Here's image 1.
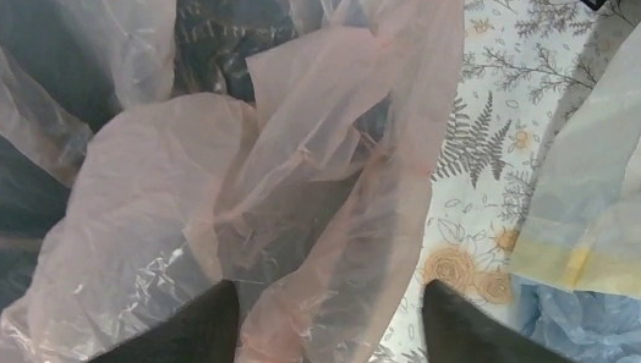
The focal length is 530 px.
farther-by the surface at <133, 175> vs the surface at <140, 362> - 8.6 cm
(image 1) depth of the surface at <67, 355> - 16.3 cm
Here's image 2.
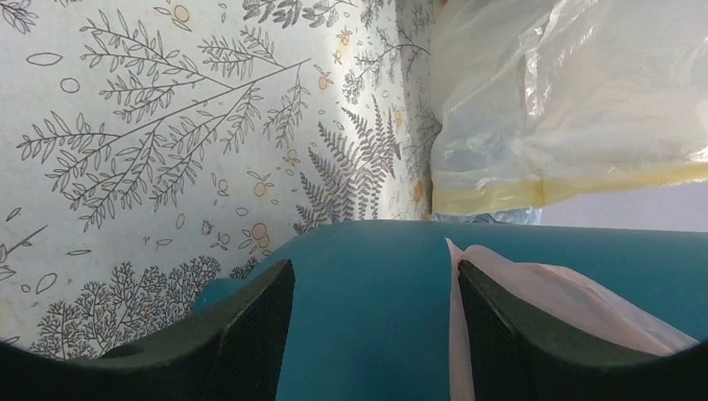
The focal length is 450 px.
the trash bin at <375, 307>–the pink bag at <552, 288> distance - 5.9 cm
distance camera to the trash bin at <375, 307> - 15.7 cm
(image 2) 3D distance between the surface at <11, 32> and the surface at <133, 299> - 11.1 cm
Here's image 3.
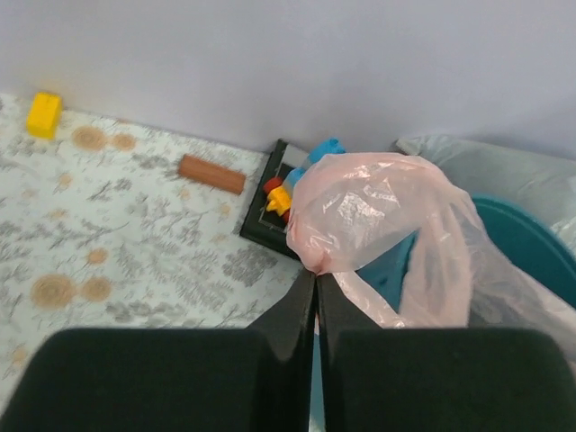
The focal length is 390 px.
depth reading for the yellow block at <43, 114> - 49.6 cm
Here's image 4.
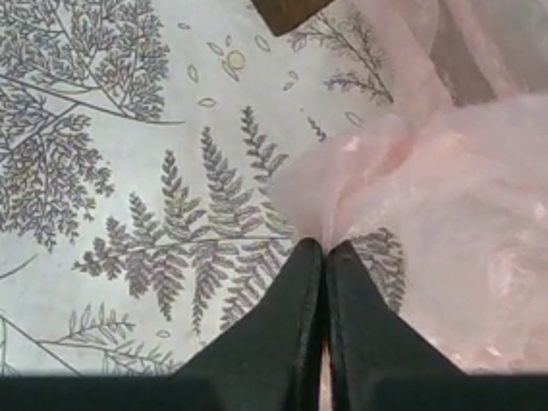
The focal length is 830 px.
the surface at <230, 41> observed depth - 32.6 cm
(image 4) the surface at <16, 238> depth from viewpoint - 28.7 cm
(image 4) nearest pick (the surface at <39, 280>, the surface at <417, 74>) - The surface at <39, 280>
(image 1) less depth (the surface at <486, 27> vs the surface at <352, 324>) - The surface at <352, 324>
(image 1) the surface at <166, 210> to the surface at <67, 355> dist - 5.6 cm
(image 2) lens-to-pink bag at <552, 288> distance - 12.8 cm
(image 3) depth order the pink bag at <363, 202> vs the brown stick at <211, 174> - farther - The brown stick
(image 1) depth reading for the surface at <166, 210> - 16.2 cm
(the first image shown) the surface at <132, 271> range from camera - 16.1 cm
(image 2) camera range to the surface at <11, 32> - 15.8 cm
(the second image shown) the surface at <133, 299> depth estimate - 20.1 cm
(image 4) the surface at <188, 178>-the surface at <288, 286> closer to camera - The surface at <288, 286>
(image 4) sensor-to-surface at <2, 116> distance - 28.6 cm
